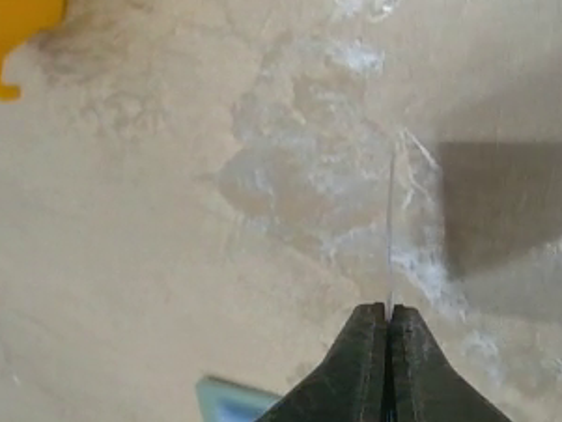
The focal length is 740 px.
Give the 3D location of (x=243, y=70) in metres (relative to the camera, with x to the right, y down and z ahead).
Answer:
(-0.012, -0.047, 0.254)

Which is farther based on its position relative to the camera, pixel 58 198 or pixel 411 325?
pixel 58 198

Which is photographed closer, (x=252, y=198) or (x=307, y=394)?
(x=307, y=394)

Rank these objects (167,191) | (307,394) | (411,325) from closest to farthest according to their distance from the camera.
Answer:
(307,394) → (411,325) → (167,191)

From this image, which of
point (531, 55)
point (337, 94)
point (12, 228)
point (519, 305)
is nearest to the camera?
point (531, 55)

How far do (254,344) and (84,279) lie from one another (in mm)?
104

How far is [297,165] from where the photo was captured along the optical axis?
25.1 cm

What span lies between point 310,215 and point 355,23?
6.9 centimetres

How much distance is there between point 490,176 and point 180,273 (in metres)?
0.151

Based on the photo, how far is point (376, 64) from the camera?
21.9cm

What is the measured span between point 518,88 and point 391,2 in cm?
4.5

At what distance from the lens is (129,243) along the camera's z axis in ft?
1.074

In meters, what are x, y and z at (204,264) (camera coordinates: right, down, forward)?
(-0.029, 0.021, 0.300)

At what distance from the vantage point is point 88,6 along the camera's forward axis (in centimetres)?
29.5

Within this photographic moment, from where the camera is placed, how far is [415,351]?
0.113 m

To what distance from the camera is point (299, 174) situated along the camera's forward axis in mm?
252

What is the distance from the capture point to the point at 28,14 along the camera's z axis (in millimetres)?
288

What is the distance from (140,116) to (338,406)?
0.726ft

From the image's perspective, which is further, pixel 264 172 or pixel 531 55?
pixel 264 172

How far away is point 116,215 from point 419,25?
17.1cm

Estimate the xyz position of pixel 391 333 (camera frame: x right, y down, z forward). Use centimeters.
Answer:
(1.9, 2.1, 12.4)

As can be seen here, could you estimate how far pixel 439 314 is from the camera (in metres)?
0.232

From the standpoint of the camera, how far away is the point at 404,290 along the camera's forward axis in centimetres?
23.8
